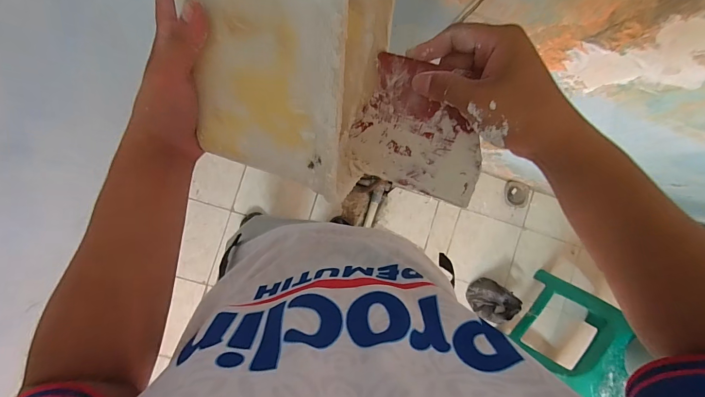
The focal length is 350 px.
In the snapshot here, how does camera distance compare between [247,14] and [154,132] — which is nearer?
[247,14]

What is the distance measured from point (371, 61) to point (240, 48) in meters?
0.118

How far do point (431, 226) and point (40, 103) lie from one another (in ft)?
4.126

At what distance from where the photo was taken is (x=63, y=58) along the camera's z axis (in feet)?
1.987

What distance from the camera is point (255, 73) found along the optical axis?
263mm

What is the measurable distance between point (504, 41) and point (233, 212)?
1265 millimetres

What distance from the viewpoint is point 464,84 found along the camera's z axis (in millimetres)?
263

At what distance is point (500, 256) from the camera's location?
1.517 m

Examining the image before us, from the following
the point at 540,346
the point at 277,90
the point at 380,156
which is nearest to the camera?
the point at 277,90

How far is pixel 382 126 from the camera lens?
32.1 cm

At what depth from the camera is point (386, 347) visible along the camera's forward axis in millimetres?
251

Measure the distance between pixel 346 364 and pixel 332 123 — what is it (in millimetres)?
165

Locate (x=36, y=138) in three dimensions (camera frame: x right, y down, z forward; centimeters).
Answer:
(-52.3, -10.0, 61.3)

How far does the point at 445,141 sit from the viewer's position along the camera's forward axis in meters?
0.298

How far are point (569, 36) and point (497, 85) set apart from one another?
408 mm

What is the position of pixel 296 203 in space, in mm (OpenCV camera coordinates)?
(-216, 19, 1393)

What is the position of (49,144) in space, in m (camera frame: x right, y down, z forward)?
(-0.520, -0.093, 0.633)

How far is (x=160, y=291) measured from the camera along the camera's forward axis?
0.333 meters

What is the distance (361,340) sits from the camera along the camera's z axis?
0.848 ft

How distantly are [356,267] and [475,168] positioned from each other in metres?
0.139

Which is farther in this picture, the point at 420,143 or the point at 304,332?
the point at 420,143

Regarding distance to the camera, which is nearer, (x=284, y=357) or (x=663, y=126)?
(x=284, y=357)

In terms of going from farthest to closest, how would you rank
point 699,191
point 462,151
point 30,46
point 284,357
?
1. point 699,191
2. point 30,46
3. point 462,151
4. point 284,357
